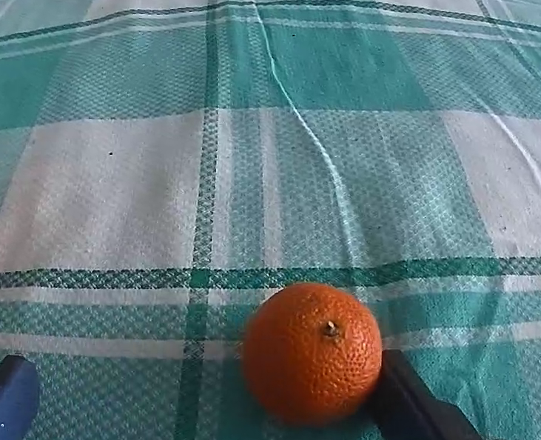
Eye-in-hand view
Find which of the spot at pixel x=462, y=300 and the spot at pixel x=432, y=85 lies farther from the camera.

spot at pixel x=432, y=85

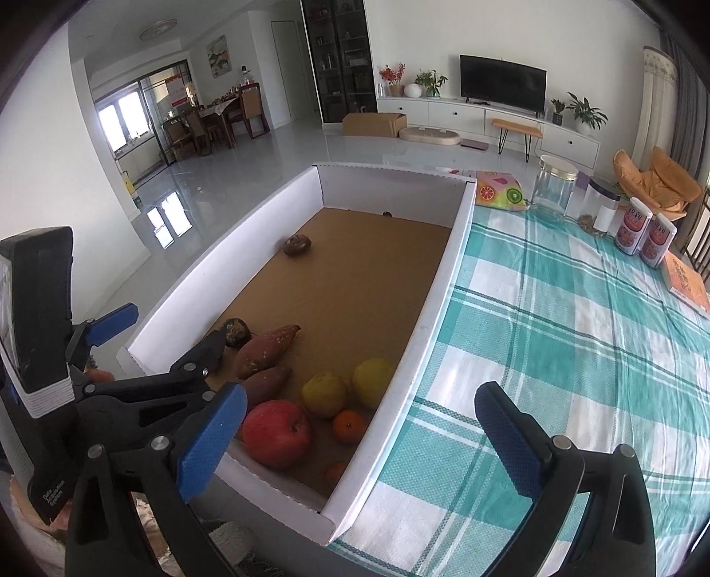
Find which of the spot at pixel x=577, y=288 and the spot at pixel x=161, y=408 lies farther from the camera.

spot at pixel x=577, y=288

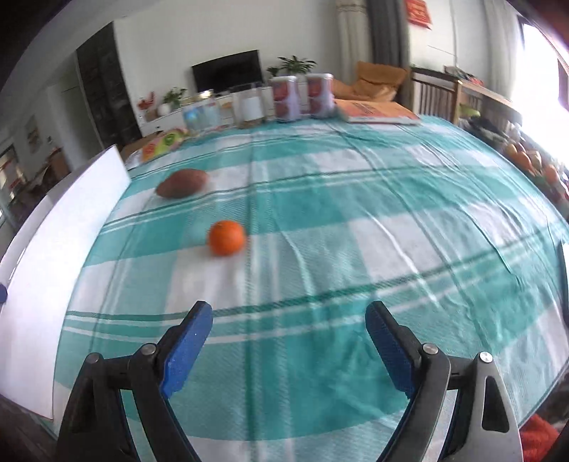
Find which of the spot at pixel x=254, y=133 and the spot at pixel x=381, y=338 lies farther from the camera.

spot at pixel x=254, y=133

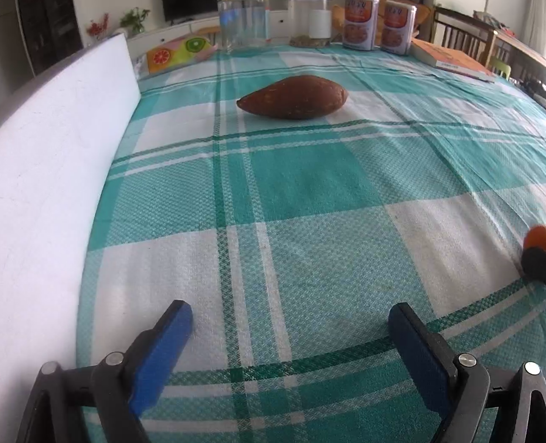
Find which of the spot at pixel x=300, y=404 and the spot at pixel x=461, y=160 lies farther from the camera.

spot at pixel x=461, y=160

